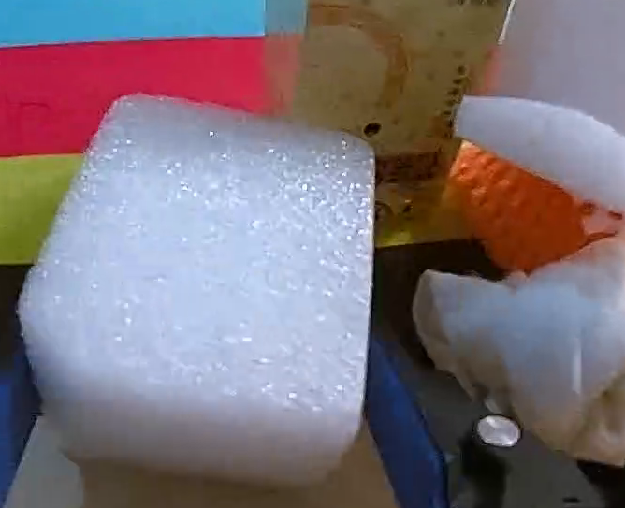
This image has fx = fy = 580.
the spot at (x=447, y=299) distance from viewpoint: 128mm
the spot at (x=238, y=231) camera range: 106mm
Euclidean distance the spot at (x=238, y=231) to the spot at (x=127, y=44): 142mm
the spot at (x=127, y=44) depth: 209mm
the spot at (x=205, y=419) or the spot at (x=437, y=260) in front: The spot at (x=205, y=419)
